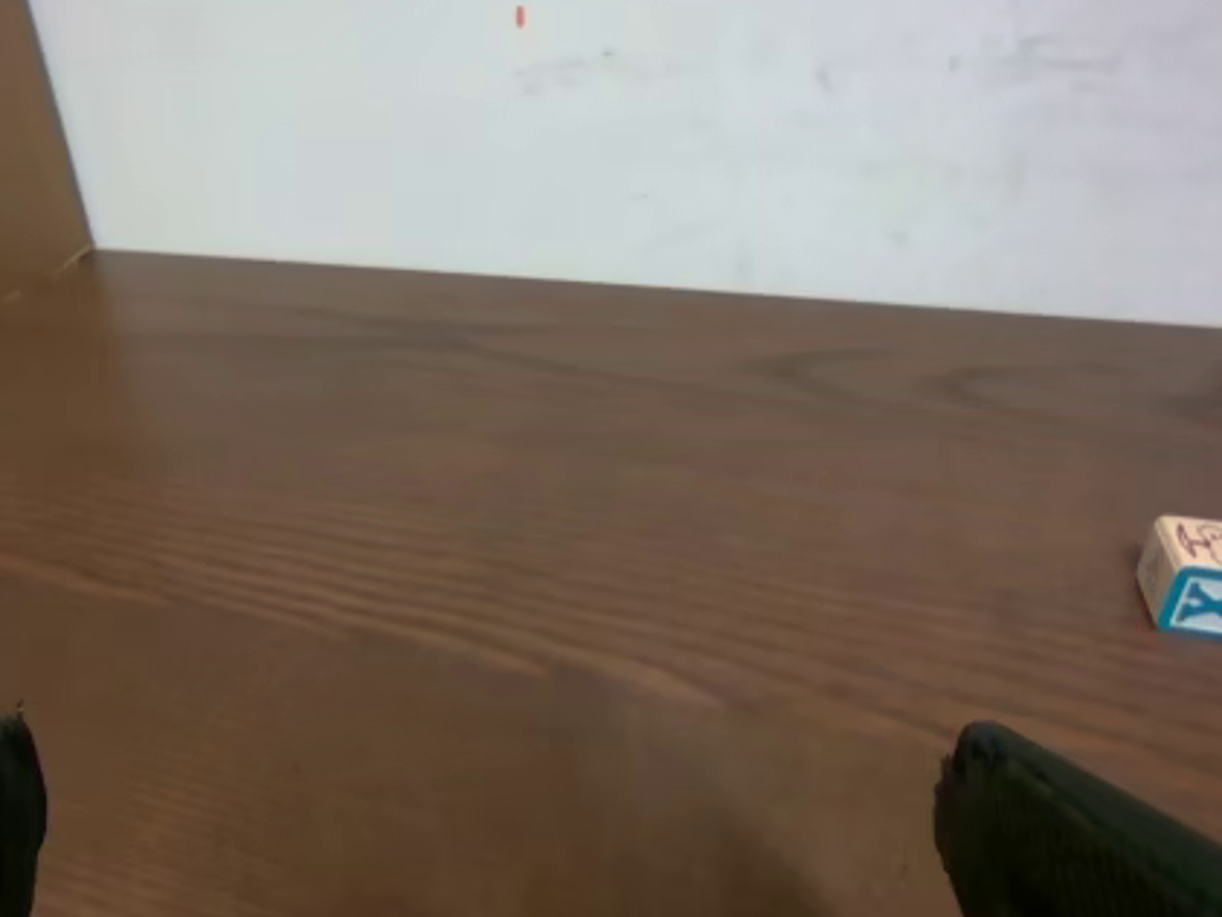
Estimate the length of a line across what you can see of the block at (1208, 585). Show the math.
Real size ≈ 4.0 cm
Opposite edges: (1201, 634), (1219, 522)
Size in the image = √((1219 - 1201)² + (634 - 522)²) = 113 px
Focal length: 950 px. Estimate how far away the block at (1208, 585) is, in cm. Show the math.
Distance from the camera = focal length · real size / size in the image = 950 · 4.0 / 113 = 33.6 cm
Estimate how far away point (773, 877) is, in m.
0.26
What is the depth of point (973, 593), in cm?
35.6
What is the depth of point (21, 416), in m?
0.52
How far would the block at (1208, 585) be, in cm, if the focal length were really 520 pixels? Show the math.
Distance from the camera = focal length · real size / size in the image = 520 · 4.0 / 113 = 18.4 cm
